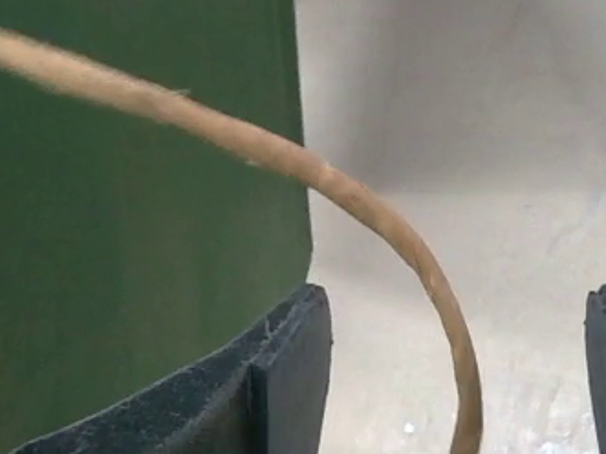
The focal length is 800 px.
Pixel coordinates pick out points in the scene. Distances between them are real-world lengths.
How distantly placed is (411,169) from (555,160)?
8.3cm

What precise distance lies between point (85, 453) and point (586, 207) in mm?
334

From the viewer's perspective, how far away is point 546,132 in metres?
0.383

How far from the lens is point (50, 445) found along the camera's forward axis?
83 millimetres

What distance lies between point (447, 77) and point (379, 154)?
0.058 meters

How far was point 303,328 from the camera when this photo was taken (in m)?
0.124

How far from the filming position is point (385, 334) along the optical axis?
44.2 centimetres

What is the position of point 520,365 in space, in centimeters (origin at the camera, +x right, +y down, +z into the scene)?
(11.1, 7.1, 39.4)

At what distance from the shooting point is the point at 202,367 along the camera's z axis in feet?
0.353

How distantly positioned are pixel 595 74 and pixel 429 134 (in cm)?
9.6

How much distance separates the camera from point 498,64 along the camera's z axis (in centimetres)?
39.9

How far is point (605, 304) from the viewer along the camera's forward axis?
12.6 cm

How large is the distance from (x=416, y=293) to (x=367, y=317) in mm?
35

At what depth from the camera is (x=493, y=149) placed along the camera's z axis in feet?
1.318

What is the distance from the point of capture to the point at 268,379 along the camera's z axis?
0.337ft

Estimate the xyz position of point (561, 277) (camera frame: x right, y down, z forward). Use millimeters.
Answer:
(128, 25, 380)

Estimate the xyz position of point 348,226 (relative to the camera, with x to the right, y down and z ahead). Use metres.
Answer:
(0.027, -0.001, 0.456)
